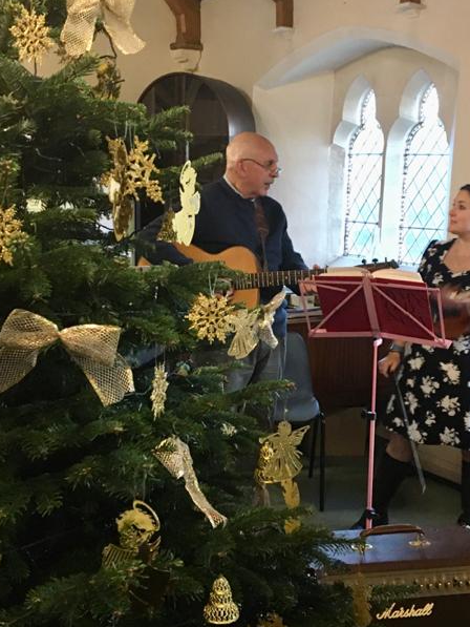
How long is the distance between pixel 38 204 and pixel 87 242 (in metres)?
0.14

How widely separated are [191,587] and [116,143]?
0.68 m

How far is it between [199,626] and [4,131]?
32.1 inches

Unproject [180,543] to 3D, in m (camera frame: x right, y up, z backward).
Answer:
(-0.08, -0.36, -1.32)

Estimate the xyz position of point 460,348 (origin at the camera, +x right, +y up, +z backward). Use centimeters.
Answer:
(82, -13, -300)

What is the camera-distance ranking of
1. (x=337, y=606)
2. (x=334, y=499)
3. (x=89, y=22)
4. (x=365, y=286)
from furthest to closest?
(x=334, y=499) > (x=365, y=286) > (x=337, y=606) > (x=89, y=22)

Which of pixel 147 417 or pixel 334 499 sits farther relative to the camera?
pixel 334 499

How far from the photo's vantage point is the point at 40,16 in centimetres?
125

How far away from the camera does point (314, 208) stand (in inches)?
225

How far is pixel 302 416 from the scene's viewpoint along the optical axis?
11.4 ft

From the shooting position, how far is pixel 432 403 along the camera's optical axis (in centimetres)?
305

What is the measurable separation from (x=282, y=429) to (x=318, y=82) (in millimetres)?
4508

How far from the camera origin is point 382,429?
4.22m

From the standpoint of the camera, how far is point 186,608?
1350 mm

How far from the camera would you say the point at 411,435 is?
3.09 metres

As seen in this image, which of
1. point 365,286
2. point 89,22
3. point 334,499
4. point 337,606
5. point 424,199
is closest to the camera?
point 89,22

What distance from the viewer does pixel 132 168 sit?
4.36 feet

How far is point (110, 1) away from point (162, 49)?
17.2 ft

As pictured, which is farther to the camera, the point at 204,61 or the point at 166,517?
the point at 204,61

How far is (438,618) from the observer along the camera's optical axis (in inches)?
77.9

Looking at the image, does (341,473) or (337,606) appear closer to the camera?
(337,606)

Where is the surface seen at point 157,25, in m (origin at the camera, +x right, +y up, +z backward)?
(-0.58, 2.17, -6.27)

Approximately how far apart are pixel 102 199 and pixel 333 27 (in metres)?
3.84
